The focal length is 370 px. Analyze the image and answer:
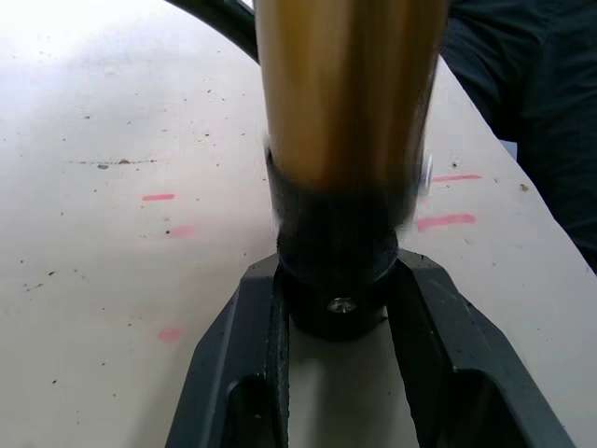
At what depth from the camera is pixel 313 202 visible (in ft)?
0.209

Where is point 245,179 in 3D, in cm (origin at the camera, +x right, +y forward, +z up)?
(-1.9, 13.8, 1.6)

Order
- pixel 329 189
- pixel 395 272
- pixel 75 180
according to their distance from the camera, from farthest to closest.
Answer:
pixel 75 180 > pixel 395 272 > pixel 329 189

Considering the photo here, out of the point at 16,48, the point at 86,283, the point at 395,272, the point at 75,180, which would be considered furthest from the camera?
the point at 16,48

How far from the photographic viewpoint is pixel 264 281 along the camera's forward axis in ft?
0.250

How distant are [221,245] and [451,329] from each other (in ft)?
0.247

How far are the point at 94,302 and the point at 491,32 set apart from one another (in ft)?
2.195

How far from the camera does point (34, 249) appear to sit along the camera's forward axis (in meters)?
0.115

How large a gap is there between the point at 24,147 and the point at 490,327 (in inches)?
6.91

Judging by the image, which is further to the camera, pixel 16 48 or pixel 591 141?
pixel 591 141

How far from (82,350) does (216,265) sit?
0.041m

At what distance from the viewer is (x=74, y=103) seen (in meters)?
0.168

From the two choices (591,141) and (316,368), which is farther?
(591,141)

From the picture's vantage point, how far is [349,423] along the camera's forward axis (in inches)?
3.35

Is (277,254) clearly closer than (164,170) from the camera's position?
Yes

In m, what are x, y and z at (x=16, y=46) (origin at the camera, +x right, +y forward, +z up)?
(-0.155, 0.200, 0.098)

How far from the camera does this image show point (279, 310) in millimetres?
74

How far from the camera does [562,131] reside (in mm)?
509

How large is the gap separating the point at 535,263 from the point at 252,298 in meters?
0.095

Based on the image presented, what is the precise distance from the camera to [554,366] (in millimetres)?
94

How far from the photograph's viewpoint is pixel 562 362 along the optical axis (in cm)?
9.4

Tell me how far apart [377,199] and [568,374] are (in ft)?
0.249

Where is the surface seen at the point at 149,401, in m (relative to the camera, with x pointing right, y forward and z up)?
(-0.035, 0.086, -0.042)
